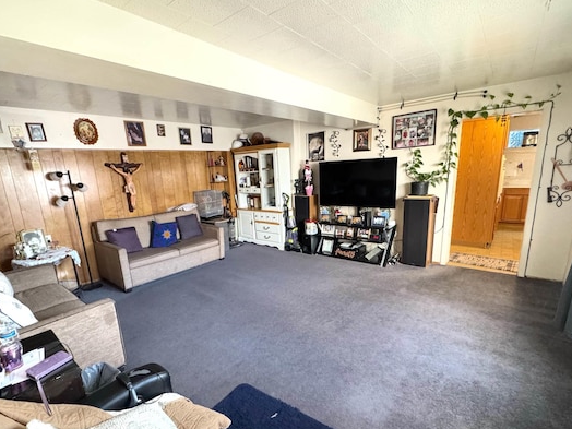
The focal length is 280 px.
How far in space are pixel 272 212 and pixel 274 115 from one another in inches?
86.8

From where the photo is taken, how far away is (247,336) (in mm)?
2362

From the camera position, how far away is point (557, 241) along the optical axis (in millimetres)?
3335

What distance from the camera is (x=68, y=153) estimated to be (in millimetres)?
3531

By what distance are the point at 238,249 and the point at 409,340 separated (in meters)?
3.44

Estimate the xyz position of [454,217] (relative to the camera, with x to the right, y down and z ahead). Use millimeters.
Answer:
(2993, 92, 5136)

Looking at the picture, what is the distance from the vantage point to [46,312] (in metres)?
2.12

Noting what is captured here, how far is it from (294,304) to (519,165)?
639cm

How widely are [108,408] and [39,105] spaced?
3482mm

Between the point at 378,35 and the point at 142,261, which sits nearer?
the point at 378,35

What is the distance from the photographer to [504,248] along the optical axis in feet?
15.8

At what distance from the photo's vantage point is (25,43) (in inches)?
48.6

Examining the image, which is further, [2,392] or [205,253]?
[205,253]

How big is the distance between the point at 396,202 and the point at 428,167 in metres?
0.64

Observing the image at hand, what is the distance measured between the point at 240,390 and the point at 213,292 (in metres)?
1.65

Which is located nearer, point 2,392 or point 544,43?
point 2,392

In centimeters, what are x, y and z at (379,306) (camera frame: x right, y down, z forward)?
(95, 96, 286)

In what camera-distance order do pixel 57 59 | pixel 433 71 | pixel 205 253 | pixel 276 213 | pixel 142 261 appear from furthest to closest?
1. pixel 276 213
2. pixel 205 253
3. pixel 142 261
4. pixel 433 71
5. pixel 57 59

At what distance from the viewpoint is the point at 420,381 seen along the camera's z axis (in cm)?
184

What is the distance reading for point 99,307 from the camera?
1.77m

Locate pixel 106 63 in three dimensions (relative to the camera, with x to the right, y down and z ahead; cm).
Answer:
(-96, -79, 150)

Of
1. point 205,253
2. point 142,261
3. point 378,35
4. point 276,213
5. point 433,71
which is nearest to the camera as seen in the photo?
point 378,35

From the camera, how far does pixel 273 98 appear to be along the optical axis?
98.0 inches
